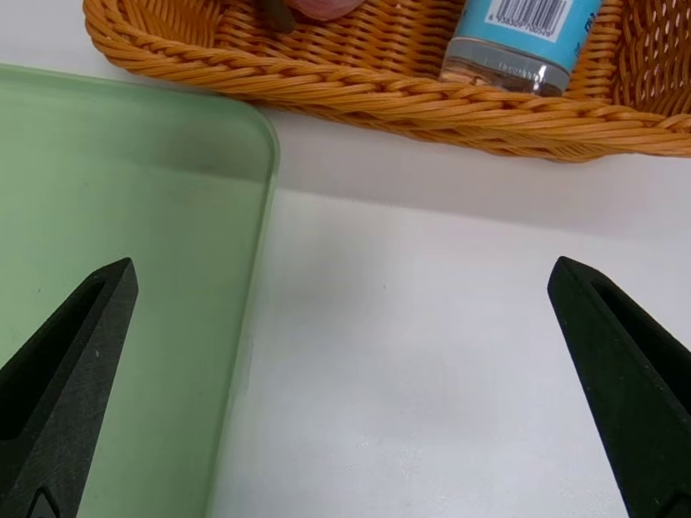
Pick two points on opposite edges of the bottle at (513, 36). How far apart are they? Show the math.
Real size: about 5.4 cm
Edge pixels: (457, 27), (581, 47)
Size in the image = sqrt((581 - 457)^2 + (47 - 27)^2) = 126 px
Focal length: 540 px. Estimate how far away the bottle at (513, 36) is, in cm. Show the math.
Distance from the camera = focal length * real size / size in the image = 540 * 5.4 / 126 = 23.1 cm
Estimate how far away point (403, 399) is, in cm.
27.8
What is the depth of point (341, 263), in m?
0.293
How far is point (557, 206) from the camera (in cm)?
29.7
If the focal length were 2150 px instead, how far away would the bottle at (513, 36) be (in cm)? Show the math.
Distance from the camera = focal length * real size / size in the image = 2150 * 5.4 / 126 = 92.1 cm
